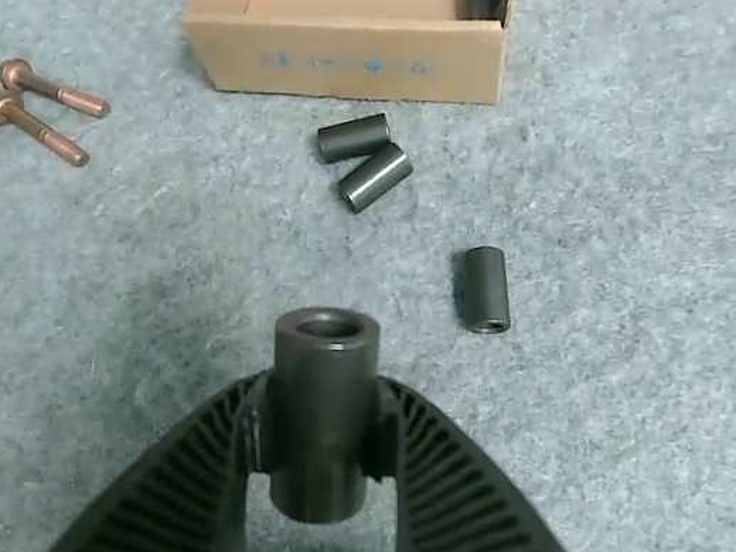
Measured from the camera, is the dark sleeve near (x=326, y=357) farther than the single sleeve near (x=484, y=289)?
no

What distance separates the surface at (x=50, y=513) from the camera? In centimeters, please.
28.0

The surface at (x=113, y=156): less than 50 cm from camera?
yes

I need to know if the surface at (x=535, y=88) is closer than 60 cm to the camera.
yes

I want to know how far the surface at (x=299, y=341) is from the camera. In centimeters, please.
11.2

